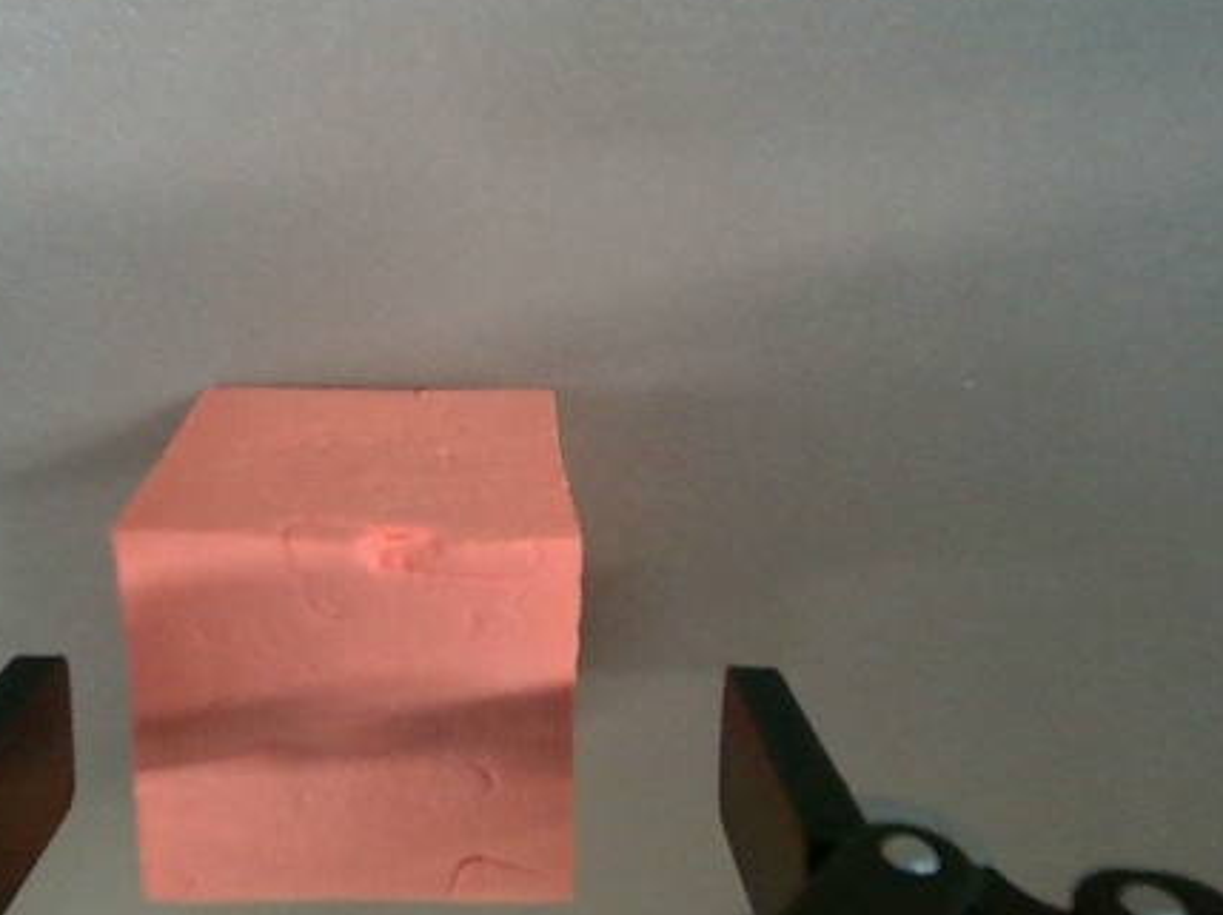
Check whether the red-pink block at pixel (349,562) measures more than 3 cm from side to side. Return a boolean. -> True
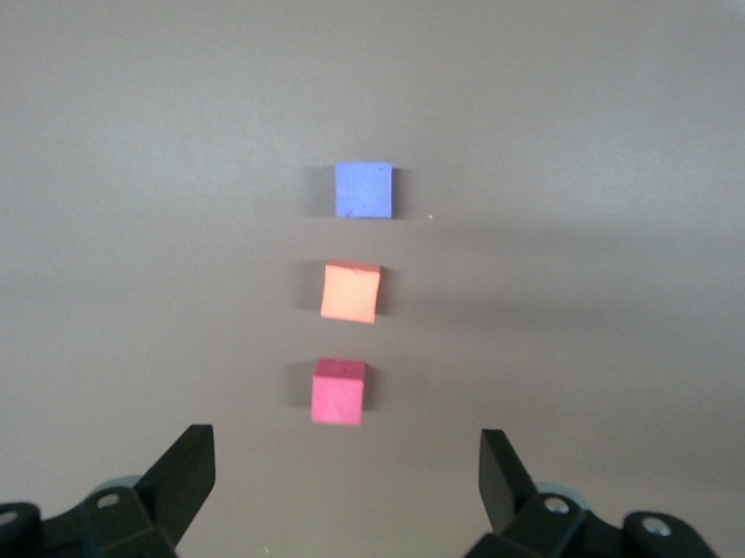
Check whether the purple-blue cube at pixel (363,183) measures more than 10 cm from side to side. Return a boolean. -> False
